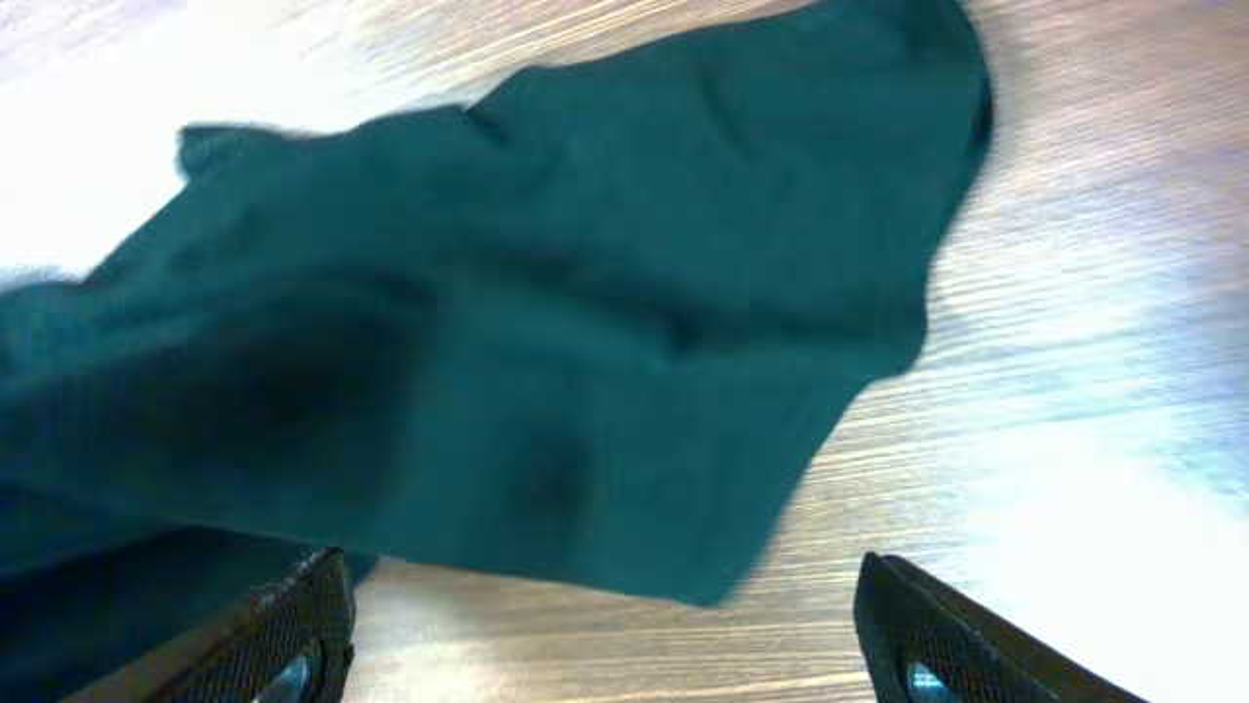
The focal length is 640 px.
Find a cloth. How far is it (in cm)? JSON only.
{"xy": [483, 338], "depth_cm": 27.3}
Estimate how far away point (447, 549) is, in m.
0.29
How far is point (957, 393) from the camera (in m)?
0.24
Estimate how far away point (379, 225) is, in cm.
27.3
